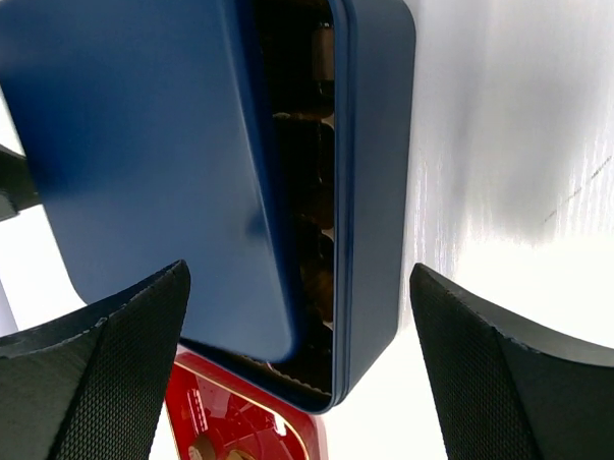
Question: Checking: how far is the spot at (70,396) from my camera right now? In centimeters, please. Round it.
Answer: 7

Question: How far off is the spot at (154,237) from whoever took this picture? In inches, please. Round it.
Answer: 8

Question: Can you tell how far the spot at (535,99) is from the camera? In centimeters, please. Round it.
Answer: 14

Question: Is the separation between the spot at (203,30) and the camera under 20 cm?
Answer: Yes.

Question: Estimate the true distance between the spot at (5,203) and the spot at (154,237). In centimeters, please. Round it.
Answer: 9

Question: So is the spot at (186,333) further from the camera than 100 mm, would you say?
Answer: Yes.

